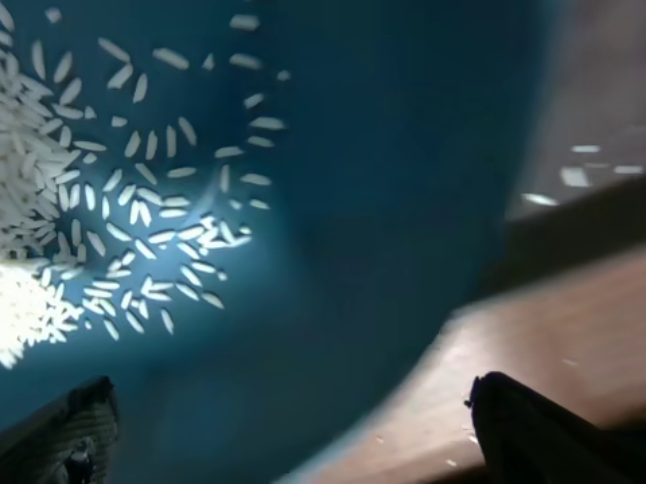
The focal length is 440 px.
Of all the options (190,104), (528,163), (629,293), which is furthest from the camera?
(629,293)

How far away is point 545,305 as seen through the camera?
0.473 feet

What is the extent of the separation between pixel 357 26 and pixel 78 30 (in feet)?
0.192

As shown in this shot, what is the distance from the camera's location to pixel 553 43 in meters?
0.103

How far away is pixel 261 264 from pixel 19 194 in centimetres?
6.2

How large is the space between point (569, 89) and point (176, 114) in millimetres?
94

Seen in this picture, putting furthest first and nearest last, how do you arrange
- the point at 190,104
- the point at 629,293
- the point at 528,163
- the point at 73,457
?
the point at 629,293, the point at 528,163, the point at 190,104, the point at 73,457

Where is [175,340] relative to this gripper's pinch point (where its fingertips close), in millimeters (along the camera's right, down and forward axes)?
(-35, -5, 28)

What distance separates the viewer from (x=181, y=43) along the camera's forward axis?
0.091m

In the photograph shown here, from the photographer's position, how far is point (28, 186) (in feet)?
0.331

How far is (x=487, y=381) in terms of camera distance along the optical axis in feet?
0.304

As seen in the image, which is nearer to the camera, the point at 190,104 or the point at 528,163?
the point at 190,104

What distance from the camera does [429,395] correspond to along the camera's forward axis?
16.0 centimetres

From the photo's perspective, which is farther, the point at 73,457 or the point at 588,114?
the point at 588,114

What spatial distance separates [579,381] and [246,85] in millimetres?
156

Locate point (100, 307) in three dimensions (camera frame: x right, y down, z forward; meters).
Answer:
(-0.063, 0.018, 0.118)

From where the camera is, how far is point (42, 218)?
0.346 ft

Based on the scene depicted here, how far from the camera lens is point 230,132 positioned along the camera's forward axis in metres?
0.102

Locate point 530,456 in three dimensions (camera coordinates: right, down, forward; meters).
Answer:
(0.036, 0.037, 0.077)

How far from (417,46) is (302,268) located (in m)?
0.061

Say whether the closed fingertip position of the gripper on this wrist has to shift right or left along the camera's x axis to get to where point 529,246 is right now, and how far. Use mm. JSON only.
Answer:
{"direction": "right", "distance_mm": 67}

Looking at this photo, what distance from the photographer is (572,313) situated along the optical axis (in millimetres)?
147

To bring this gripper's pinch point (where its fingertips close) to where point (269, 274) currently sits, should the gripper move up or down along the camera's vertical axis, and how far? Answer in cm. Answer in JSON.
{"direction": "up", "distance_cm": 2.5}

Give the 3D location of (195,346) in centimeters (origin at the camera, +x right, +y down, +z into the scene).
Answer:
(-3.7, 3.0, 12.4)

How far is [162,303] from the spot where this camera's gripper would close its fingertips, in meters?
0.048

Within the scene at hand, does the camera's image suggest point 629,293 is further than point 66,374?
Yes
